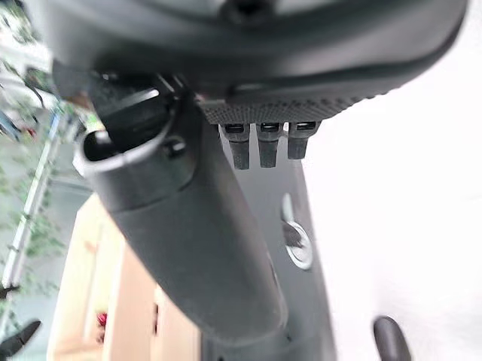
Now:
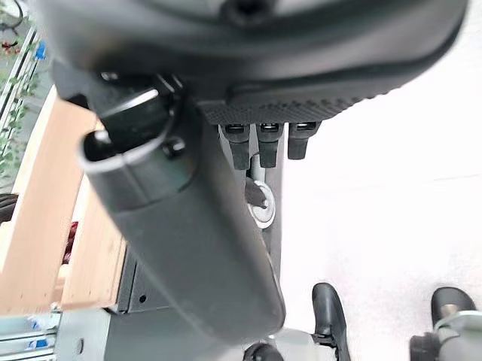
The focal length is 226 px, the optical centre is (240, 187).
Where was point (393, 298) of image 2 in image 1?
[455, 320]
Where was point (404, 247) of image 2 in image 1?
[451, 266]
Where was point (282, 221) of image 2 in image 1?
[321, 258]
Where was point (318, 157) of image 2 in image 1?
[343, 192]
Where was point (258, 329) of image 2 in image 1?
on the gripper
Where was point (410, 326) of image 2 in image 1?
[478, 344]
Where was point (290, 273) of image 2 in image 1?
[341, 311]
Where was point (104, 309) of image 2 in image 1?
out of view
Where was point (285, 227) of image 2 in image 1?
[325, 264]
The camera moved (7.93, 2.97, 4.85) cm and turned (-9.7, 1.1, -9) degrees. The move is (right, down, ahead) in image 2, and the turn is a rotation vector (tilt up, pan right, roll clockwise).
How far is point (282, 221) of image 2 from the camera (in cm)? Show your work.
Same point in image 1: (321, 258)
Lens distortion: small
With the camera's turn undone = (321, 258) rotated by (9.7, -1.1, 9) degrees = (304, 228)
Shift in x = 304 - 282 = 22 px
Pixels from centre = 304 - 240 = 64 px
Depth = (focal length * move right - pixels from centre * move ahead) / shift = (226 * 7.93 - 64 * 4.85) / 22 = (1792.18 - 310.4) / 22 = 1481.78 / 22 = 67.4 cm
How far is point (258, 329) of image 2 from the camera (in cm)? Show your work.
Same point in image 1: it moves with the camera, so can't triangulate
Depth by eye: about 8.7 cm
